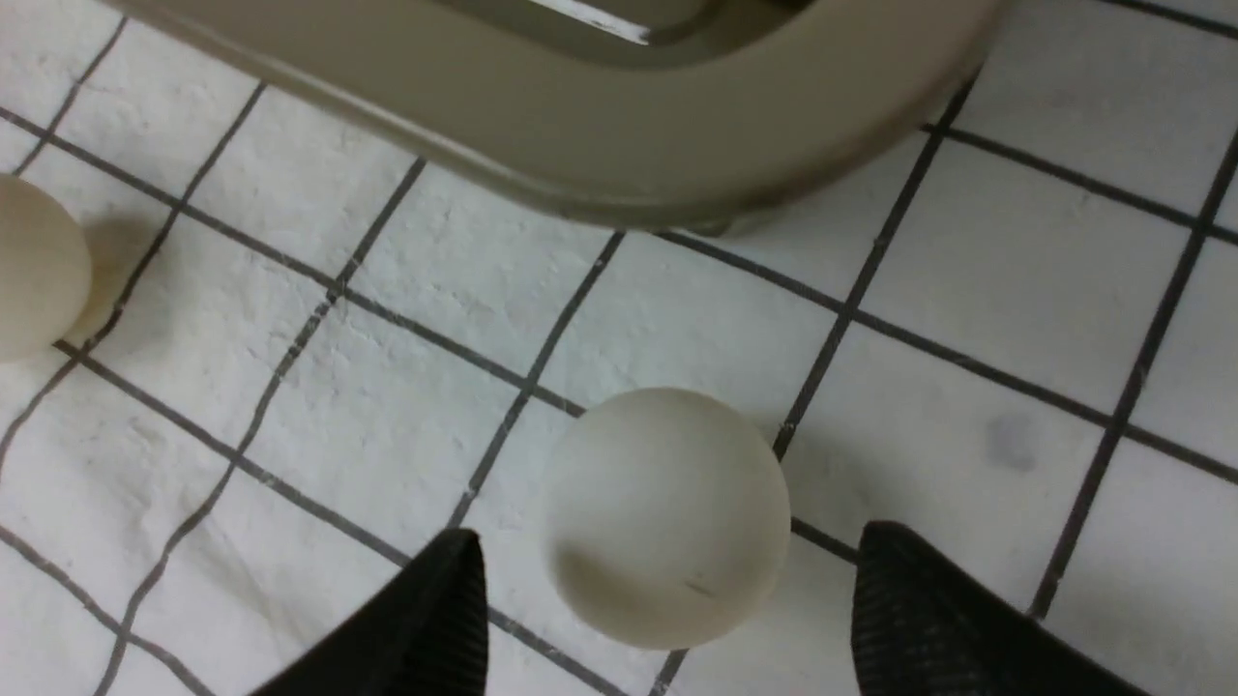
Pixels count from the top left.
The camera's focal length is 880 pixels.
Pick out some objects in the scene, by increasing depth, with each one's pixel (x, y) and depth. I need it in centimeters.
white ball: [666, 522]; 12.3 cm
white ball: [45, 272]; 17.7 cm

